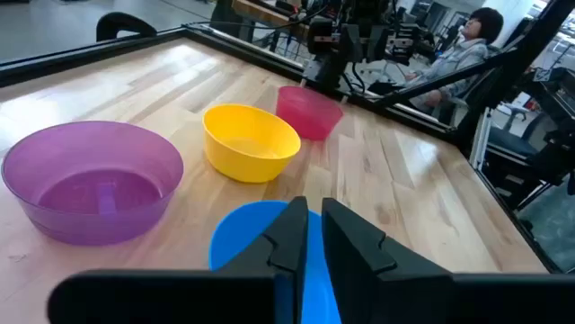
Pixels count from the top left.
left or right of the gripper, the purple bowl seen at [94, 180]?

Hmm, left.

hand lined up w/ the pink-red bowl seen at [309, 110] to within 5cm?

yes

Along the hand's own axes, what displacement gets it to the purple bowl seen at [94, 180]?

It's 18.5cm left, 4.5cm down and 14.1cm forward.

